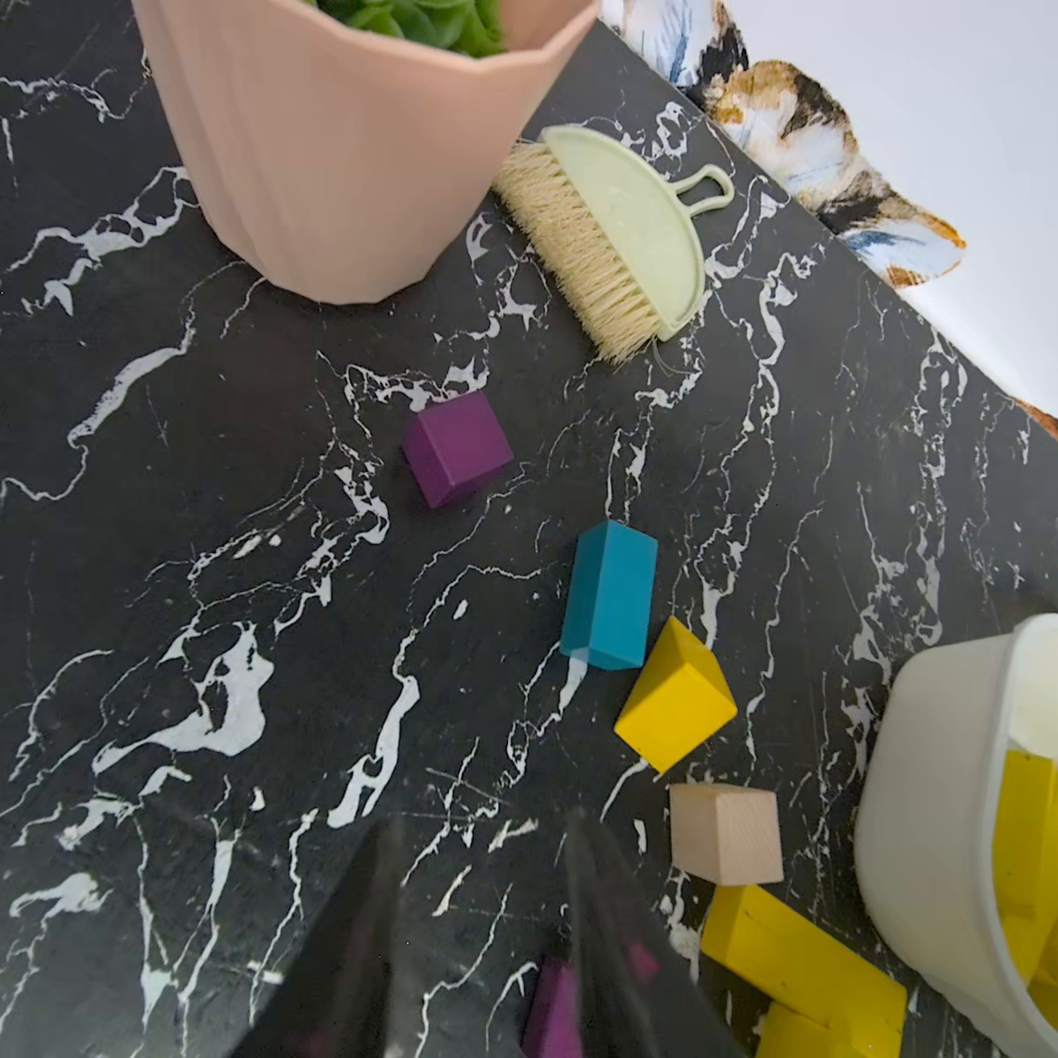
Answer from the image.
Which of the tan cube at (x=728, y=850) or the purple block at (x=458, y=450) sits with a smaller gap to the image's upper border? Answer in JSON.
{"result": "the purple block"}
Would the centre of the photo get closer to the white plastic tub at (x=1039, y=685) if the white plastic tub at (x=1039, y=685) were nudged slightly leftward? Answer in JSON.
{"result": "yes"}
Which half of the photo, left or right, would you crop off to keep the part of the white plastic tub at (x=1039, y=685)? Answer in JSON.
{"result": "left"}
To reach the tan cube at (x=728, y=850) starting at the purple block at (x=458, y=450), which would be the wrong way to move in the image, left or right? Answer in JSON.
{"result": "left"}
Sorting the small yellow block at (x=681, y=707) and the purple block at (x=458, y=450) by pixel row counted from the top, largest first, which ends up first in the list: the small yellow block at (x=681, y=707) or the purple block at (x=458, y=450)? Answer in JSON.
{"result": "the small yellow block"}
